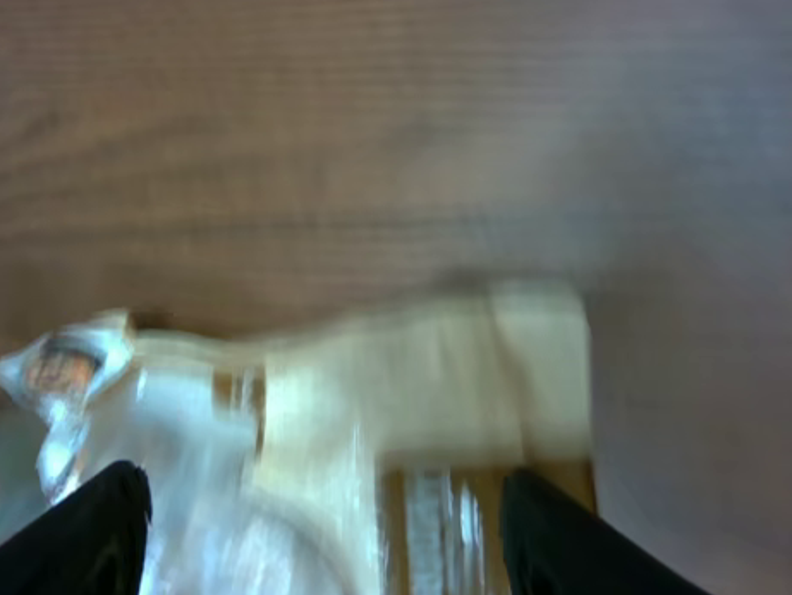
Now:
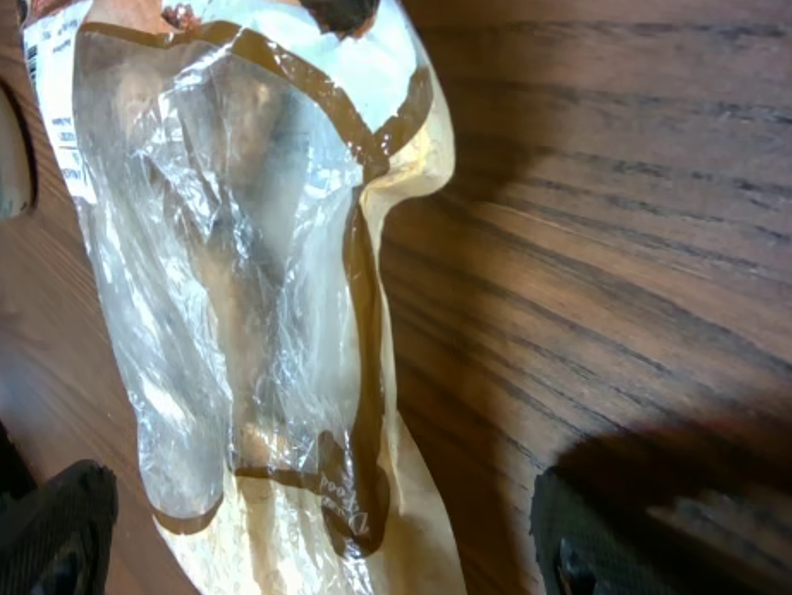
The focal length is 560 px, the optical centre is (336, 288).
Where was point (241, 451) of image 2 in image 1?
out of view
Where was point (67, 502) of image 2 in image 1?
on the gripper
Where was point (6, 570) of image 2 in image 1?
on the gripper
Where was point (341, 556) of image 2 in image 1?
out of view
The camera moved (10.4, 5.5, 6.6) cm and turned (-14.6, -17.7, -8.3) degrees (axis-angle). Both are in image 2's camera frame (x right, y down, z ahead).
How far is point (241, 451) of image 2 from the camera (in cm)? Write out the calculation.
Same point in image 1: out of view, so can't triangulate
Depth by eye ≈ 11.5 cm
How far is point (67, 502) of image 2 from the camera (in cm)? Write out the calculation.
Same point in image 1: it moves with the camera, so can't triangulate
Depth by eye ≈ 7.9 cm
